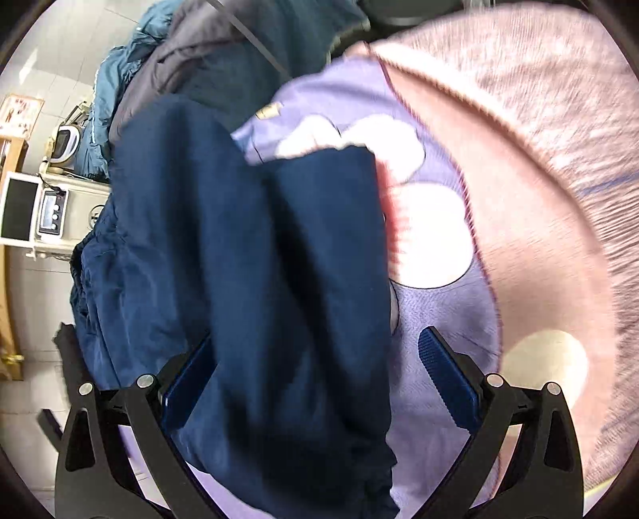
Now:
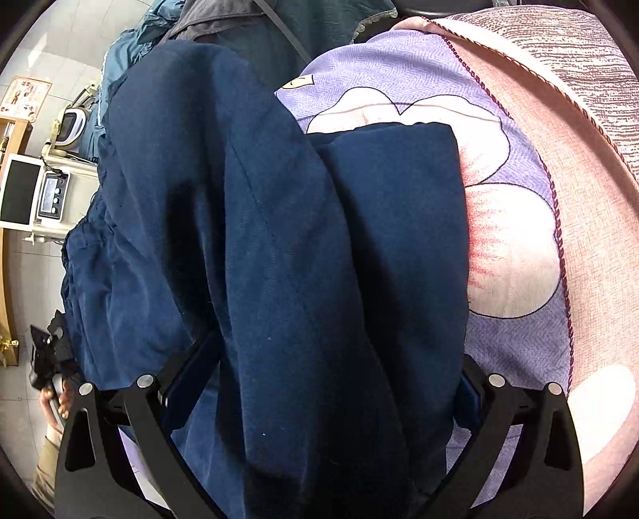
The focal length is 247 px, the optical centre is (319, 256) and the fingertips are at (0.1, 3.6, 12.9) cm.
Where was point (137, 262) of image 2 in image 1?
[146, 264]
